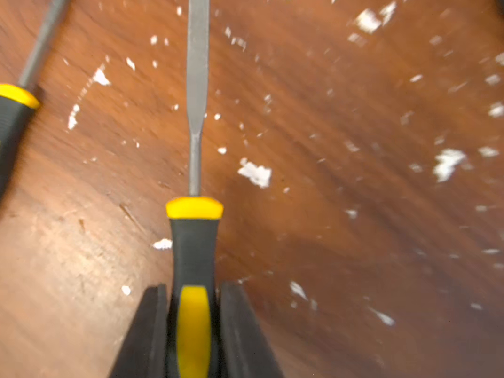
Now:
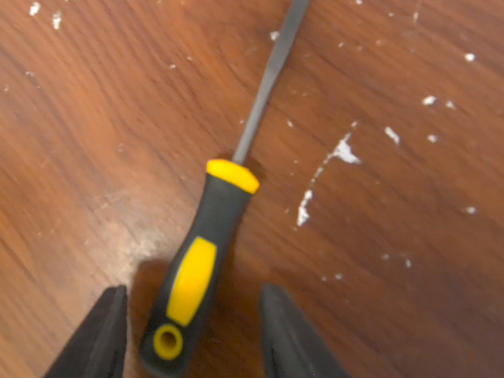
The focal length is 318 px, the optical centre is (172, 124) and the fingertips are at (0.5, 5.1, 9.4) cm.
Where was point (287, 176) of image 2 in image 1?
[63, 96]
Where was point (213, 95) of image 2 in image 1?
[13, 45]
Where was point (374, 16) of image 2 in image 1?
out of view
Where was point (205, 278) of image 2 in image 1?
out of view
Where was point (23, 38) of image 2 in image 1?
out of view
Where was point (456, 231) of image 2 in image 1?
[167, 121]
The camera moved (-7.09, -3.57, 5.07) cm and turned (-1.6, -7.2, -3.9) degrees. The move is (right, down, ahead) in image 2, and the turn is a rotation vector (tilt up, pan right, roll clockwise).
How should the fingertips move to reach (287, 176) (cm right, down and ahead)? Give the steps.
Same point in image 1: (63, 96)
Lens distortion: small
With the camera's turn undone = (63, 96) rotated by (1.6, 7.2, 3.9) degrees = (108, 82)
Parallax in x = 108 − 287 = -179 px
Pixels from centre = 108 − 172 = -64 px
Depth = (focal length × move right − pixels from centre × move ahead) / parallax = (318 × (-7.09) − (-64) × 5.07) / (-179) = (-2254.62 − (-324.48)) / (-179) = -1930.14 / (-179) = 10.8 cm
Right of the camera ≈ 3.9 cm
Down from the camera ≈ 1.6 cm
Offset = (right, down, depth) − fingertips = (3.9, 1.6, 10.8) − (0.5, 5.1, 9.4) = (3.4, -3.5, 1.4) cm
Would closing now pinch that exact spot? no
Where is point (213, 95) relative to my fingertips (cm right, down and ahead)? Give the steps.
Same point in image 1: (13, 45)
Lens distortion: small
With the camera's turn undone = (13, 45) rotated by (1.6, 7.2, 3.9) degrees = (65, 31)
Parallax in x = 65 − 213 = -148 px
Pixels from centre = 65 − 172 = -107 px
Depth = (focal length × move right − pixels from centre × move ahead) / parallax = (318 × (-7.09) − (-107) × 5.07) / (-148) = (-2254.62 − (-542.49)) / (-148) = -1712.13 / (-148) = 11.6 cm
Right of the camera = (x − centre x) × depth / focal length = (213 − 172) × 11.6 / 318 = 1.5 cm
Down from the camera = (y − centre y) × depth / focal length = (95 − 124) × 11.6 / 318 = -1.1 cm
Offset = (right, down, depth) − fingertips = (1.5, -1.1, 11.6) − (0.5, 5.1, 9.4) = (1.0, -6.2, 2.2) cm
Would closing now pinch that exact spot? no
